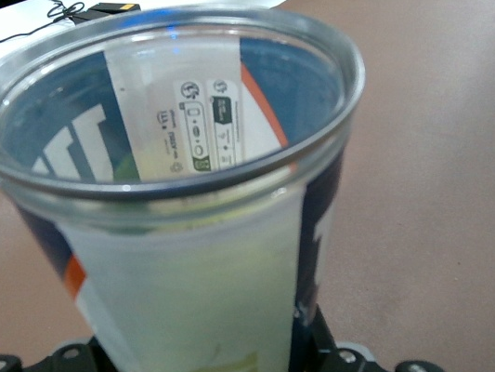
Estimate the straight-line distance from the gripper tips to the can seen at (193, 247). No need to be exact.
11cm
